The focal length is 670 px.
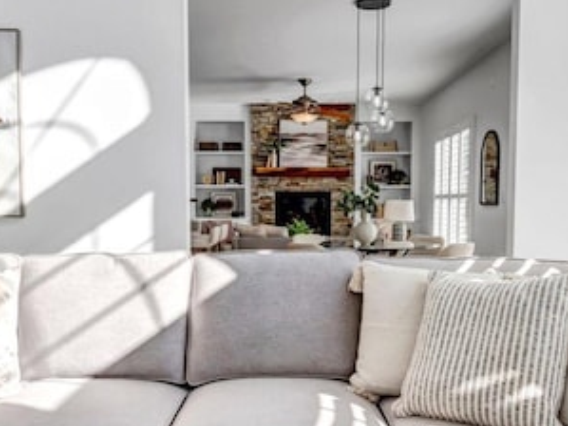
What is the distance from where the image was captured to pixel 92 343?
236 cm

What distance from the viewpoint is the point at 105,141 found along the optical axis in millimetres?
3534

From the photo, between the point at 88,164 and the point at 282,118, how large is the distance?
7.11 meters

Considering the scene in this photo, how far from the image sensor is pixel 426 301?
2.11 m

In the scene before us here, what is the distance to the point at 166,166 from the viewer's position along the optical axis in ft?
11.6

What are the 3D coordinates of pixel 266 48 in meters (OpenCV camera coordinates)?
(-0.17, -1.67, 6.91)

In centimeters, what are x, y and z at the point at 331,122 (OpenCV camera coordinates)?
(75, -140, 1053)

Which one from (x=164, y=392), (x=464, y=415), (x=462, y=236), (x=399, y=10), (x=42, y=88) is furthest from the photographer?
(x=462, y=236)

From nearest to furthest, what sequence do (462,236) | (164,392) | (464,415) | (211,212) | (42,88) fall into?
(464,415), (164,392), (42,88), (462,236), (211,212)

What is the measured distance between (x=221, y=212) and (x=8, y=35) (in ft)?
23.6

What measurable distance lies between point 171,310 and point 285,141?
8221mm

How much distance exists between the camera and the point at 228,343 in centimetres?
234

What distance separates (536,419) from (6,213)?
9.24 ft

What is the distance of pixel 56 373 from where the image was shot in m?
2.34

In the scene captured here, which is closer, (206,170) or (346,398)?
(346,398)

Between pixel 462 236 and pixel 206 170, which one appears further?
pixel 206 170

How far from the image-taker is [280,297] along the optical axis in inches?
93.0

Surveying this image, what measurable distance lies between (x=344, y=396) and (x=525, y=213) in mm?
1921

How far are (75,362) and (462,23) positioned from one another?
16.1 ft

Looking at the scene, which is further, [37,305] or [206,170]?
[206,170]

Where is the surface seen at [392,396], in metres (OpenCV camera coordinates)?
(0.35, 0.60, 2.15)

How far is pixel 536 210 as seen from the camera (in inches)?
140

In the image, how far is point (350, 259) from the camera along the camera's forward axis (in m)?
2.44
